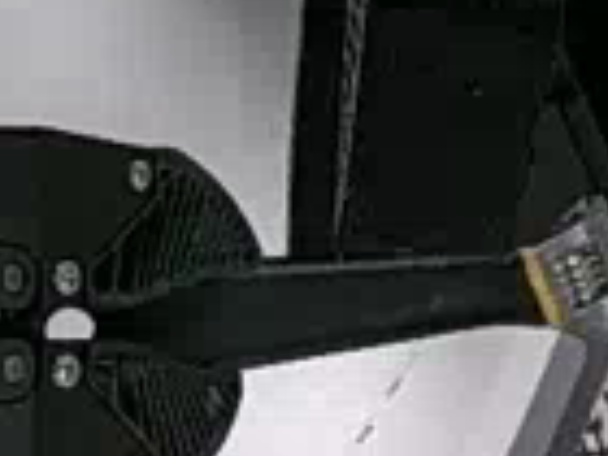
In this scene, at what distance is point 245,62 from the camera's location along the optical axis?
0.532 meters

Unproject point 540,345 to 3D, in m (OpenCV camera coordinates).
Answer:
(0.185, 0.092, 0.728)

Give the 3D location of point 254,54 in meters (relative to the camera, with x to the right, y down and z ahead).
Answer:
(-0.023, -0.092, 0.535)

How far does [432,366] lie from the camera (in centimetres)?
62.8

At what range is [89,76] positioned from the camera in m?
0.464

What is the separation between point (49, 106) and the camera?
449 millimetres

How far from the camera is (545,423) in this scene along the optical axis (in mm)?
2195

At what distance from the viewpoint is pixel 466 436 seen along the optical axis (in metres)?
0.649

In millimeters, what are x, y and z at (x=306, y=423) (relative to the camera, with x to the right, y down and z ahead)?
(2, 110, 542)

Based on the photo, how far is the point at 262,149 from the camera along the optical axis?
0.535 meters

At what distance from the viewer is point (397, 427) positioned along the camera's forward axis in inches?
23.48

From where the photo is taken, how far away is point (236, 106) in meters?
0.524
